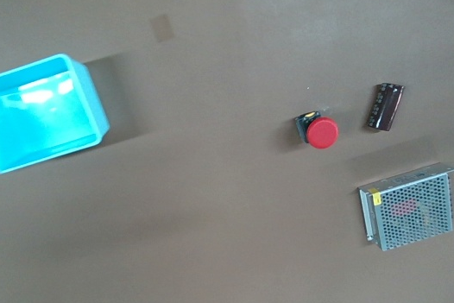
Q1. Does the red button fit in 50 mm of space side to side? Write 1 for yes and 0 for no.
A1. 1

